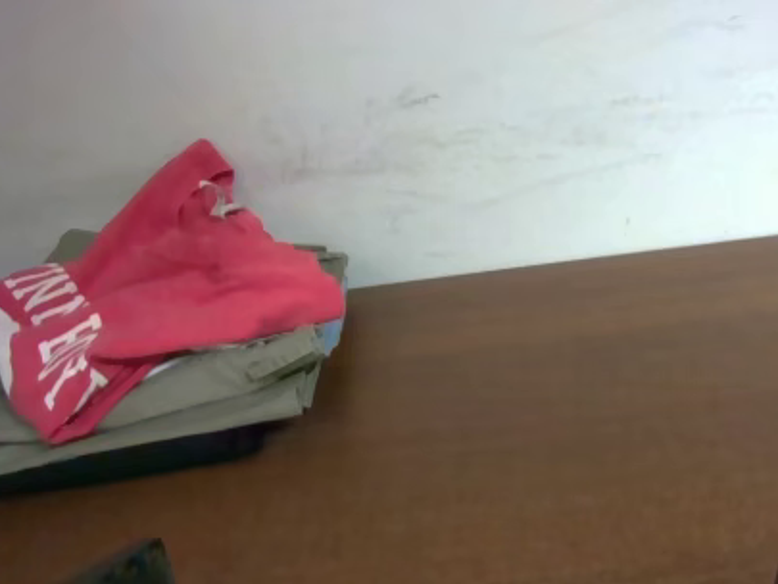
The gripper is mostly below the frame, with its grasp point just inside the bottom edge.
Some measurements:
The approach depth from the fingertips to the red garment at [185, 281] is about 34.6 cm.
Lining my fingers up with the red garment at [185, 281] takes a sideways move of 21.0 cm to the left.
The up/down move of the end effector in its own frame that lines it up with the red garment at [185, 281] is 8.0 cm down.
